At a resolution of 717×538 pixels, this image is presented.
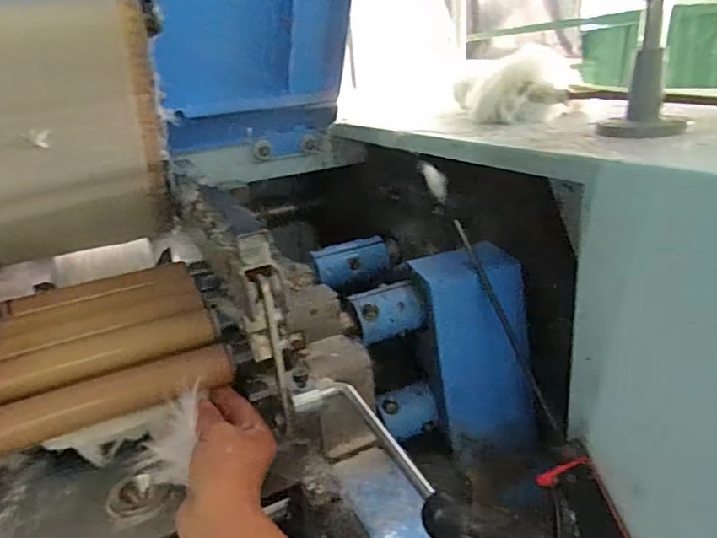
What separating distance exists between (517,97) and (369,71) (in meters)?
0.666

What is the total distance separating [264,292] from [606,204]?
26.1cm

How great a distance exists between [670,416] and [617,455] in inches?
2.69

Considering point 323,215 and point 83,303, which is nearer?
point 83,303

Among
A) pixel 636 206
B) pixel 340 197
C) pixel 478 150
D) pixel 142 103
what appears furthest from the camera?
pixel 340 197

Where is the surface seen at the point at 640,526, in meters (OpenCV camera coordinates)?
(0.233, 0.213, 0.441)

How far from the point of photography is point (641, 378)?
412mm

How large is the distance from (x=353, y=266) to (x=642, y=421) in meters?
0.360

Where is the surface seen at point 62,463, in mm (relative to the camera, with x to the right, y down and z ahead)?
(-265, 174, 478)

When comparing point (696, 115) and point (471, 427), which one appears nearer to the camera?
point (696, 115)

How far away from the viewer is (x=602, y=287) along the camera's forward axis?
41.7 centimetres

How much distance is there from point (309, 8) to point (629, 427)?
56.9 cm

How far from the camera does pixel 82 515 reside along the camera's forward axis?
1.403 ft

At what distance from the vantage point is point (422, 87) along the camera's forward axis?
1.151 meters

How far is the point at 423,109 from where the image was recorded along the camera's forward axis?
1.156 metres

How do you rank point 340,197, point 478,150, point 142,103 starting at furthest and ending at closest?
point 340,197, point 478,150, point 142,103

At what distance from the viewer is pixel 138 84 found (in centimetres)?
42.7

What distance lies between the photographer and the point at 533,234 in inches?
21.46

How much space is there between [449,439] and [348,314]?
0.574 feet

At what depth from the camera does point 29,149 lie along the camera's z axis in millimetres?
447

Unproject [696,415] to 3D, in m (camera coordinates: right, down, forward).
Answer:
(0.240, 0.104, 0.379)

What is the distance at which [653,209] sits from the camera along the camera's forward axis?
14.27 inches
